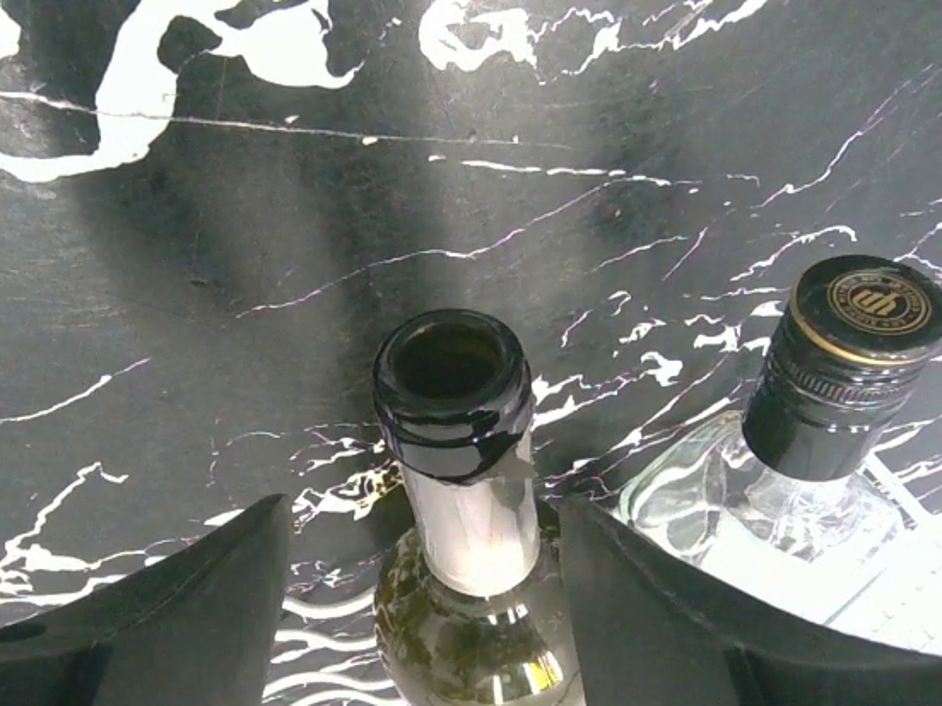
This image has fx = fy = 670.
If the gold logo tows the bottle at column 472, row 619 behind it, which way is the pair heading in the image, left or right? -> right
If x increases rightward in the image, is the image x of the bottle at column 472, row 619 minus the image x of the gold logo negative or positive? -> negative
